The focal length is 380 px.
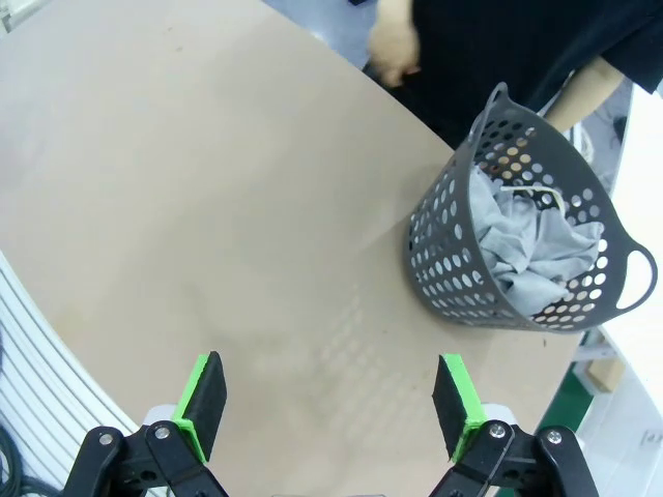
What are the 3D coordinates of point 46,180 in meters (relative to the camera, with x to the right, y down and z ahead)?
(-0.395, -0.107, 0.406)

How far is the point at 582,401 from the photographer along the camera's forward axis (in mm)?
1401

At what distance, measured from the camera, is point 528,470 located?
3.24 inches

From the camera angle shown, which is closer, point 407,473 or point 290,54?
point 407,473

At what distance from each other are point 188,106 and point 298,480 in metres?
0.52

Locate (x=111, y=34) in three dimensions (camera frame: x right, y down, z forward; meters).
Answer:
(-0.376, -0.382, 0.482)

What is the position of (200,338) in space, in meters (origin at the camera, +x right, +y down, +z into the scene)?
(-0.153, 0.094, 0.415)

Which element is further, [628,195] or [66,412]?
[628,195]

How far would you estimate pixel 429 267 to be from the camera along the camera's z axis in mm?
407

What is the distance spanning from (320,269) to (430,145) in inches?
10.71

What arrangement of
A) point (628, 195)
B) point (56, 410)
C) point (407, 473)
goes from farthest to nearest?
1. point (628, 195)
2. point (407, 473)
3. point (56, 410)

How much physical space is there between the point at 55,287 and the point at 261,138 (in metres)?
0.34

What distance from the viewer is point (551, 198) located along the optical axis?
1.380 ft

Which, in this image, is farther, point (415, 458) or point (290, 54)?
point (290, 54)

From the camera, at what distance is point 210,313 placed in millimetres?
425

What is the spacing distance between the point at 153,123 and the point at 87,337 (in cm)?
30.0

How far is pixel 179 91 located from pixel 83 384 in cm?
42.2

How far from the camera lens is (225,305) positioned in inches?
16.97

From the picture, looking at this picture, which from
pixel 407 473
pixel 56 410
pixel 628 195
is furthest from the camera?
pixel 628 195

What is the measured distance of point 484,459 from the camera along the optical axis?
8.1 centimetres

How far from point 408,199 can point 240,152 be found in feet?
0.80

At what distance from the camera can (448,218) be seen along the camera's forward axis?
0.34 m

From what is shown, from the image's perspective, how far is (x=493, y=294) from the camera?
0.31 m
